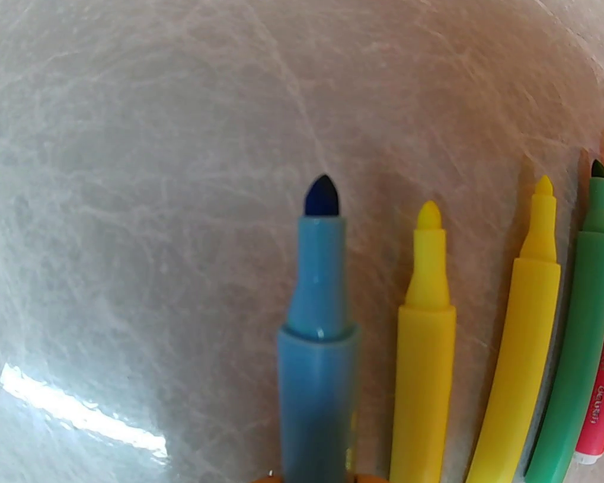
Q: From this vantage point, how far off is the point at (545,161)?
A: 108 millimeters.
Q: what is distance of the point at (447,295) to the camera
A: 91 millimeters.
Q: Along the viewing direction, how far away is the point at (514,219)?
A: 106 millimeters.
Q: Tell me how far into the scene the point at (252,307) sits, measured from the camera.
A: 95 millimeters.
